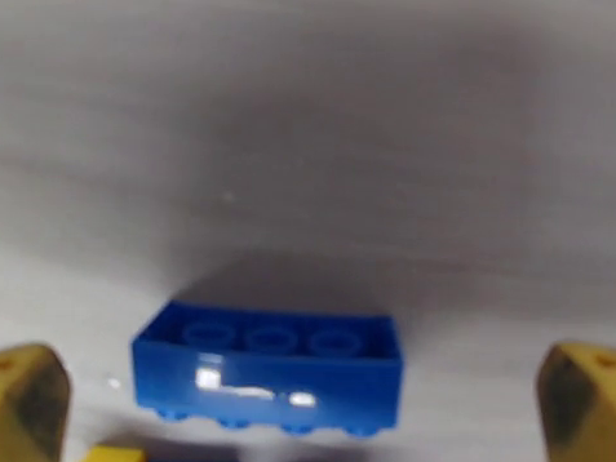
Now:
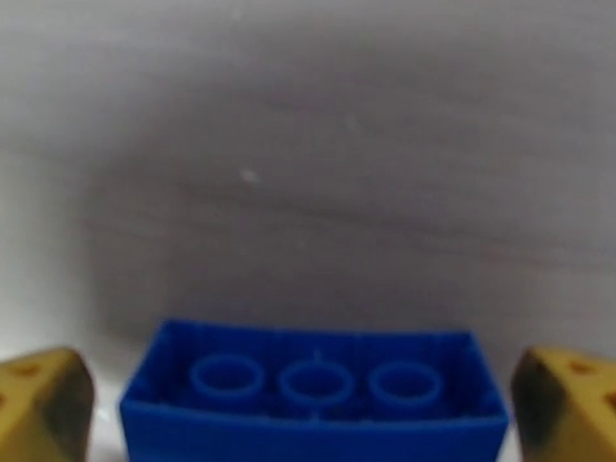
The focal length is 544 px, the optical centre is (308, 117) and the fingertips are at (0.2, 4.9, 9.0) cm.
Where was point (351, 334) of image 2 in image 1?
[301, 315]
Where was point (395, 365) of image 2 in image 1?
[330, 333]
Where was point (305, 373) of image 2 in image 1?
[264, 335]
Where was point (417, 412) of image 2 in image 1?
[341, 356]
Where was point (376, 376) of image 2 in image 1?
[315, 338]
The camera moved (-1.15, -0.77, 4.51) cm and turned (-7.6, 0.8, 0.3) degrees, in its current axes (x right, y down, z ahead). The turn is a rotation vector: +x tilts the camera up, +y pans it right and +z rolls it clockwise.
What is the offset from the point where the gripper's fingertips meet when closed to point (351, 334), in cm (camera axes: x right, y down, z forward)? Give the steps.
In image 1: (301, 315)
Lens distortion: small
Corrected for the turn = (301, 315) rotated by (7.6, -0.8, -0.3) degrees = (295, 237)
Parallax in y = 237 − 334 = -97 px
Pixels from centre = 237 − 117 = 120 px
Depth = (focal length × move down − pixels from centre × move ahead) / parallax = (544 × (-0.77) − 120 × 4.51) / (-97) = (-418.88 − 541.2) / (-97) = -960.08 / (-97) = 9.9 cm
Right of the camera ≈ 0.8 cm
Down from the camera ≈ 4.2 cm
From the fingertips = (right, down, depth) − fingertips = (0.8, 4.2, 9.9) − (0.2, 4.9, 9.0) = (0.6, -0.7, 0.9) cm
Between the fingers? maybe
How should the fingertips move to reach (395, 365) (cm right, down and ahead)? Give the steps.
In image 1: (330, 333)
Lens distortion: small
Corrected for the turn = (330, 333) rotated by (7.6, -0.8, -0.3) degrees = (323, 253)
Parallax in y = 253 − 365 = -112 px
Pixels from centre = 253 − 117 = 136 px
Depth = (focal length × move down − pixels from centre × move ahead) / parallax = (544 × (-0.77) − 136 × 4.51) / (-112) = (-418.88 − 613.36) / (-112) = -1032.24 / (-112) = 9.2 cm
Right of the camera ≈ 1.6 cm
Down from the camera ≈ 4.6 cm
From the fingertips = (right, down, depth) − fingertips = (1.6, 4.6, 9.2) − (0.2, 4.9, 9.0) = (1.4, -0.3, 0.2) cm
Between the fingers? yes
